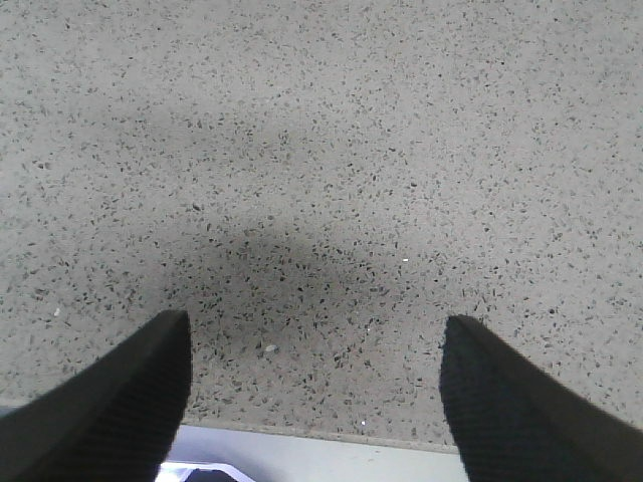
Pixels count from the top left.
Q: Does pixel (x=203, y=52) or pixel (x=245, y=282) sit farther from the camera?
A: pixel (x=203, y=52)
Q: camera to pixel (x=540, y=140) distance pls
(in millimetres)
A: 287
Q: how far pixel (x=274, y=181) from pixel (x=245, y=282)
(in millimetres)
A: 58
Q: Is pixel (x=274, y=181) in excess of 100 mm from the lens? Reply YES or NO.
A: YES
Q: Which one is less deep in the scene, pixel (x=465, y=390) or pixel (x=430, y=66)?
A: pixel (x=465, y=390)
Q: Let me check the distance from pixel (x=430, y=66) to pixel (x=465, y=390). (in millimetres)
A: 246
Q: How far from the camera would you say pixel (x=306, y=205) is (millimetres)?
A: 264
